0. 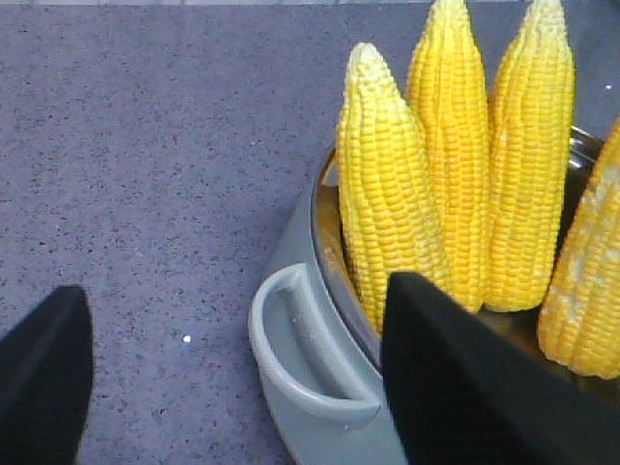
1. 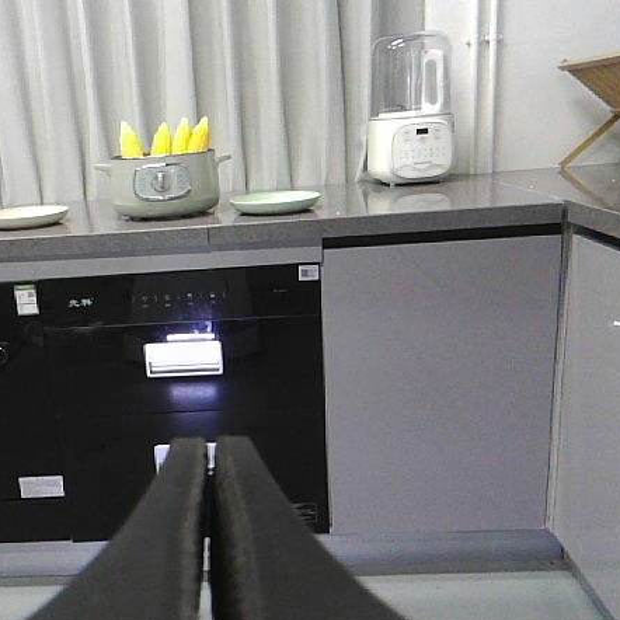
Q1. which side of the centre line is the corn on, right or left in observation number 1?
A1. left

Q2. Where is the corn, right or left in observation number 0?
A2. right

